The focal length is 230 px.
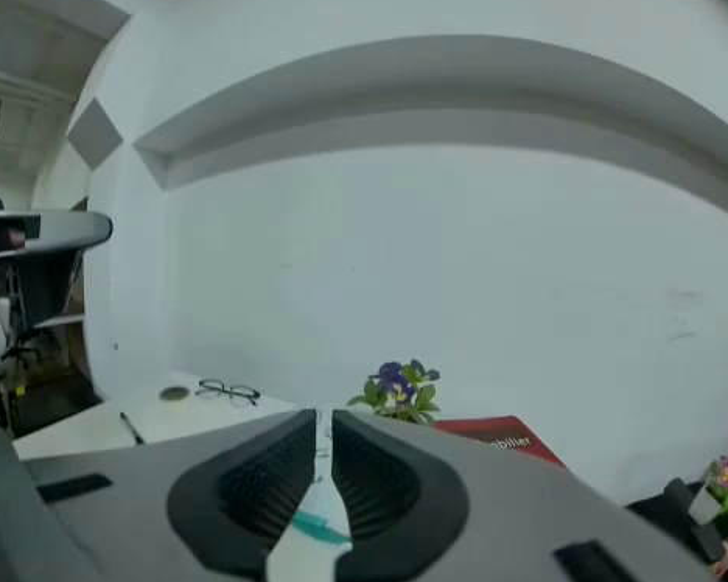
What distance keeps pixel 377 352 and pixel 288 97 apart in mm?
670

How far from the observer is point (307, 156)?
53.5cm

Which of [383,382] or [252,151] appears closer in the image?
[383,382]

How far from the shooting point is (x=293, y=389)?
1.876ft

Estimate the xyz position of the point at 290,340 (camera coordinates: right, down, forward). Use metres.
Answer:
(-0.184, 0.125, 0.567)

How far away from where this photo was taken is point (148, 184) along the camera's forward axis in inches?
23.49

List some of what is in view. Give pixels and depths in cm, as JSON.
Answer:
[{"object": "pen", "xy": [131, 427], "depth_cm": 24.0}]

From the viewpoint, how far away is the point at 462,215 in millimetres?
473

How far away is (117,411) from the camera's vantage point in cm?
26.1

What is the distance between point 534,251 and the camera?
446mm

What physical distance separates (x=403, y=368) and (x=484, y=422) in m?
0.200

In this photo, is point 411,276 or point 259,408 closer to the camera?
point 259,408

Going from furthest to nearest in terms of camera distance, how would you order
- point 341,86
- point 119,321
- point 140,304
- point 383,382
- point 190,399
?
point 140,304 → point 119,321 → point 341,86 → point 190,399 → point 383,382

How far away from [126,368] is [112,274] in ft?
1.135

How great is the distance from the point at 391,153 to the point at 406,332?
398mm

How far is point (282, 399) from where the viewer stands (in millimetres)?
580

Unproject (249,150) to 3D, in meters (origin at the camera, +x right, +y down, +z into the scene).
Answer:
(-0.317, -0.414, 0.569)

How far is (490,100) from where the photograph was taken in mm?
439
